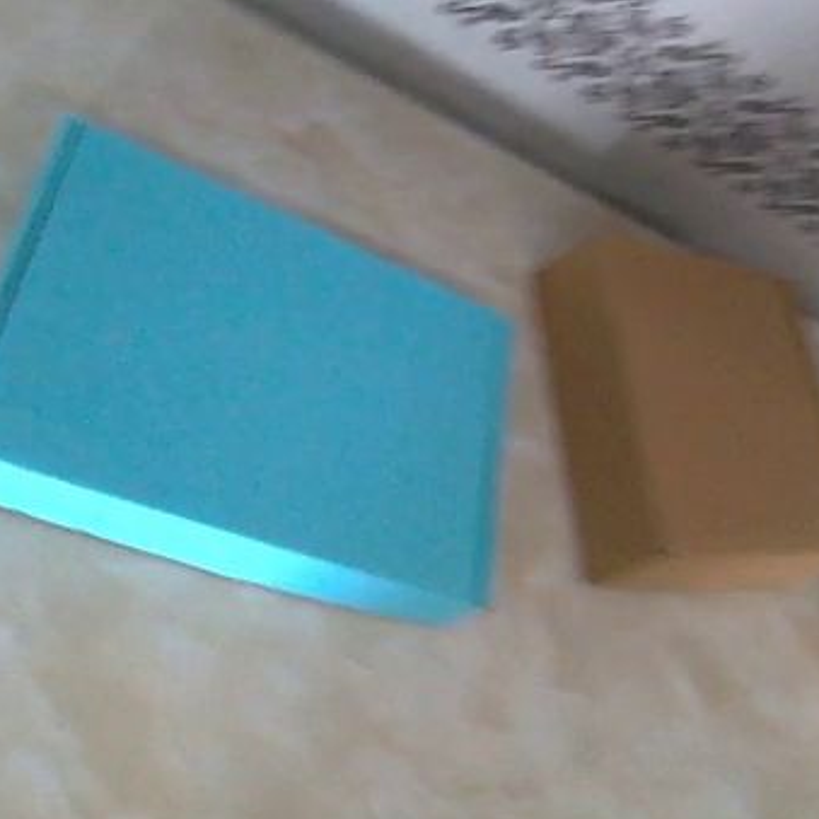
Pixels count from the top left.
Going 7.3 inches along the direction the fingers point: short of the box at column 701, row 445 still? (Y/N)
Y
Side offset from my fingertips to the box at column 701, row 445? [inches] Digits only. Positive means right.
5
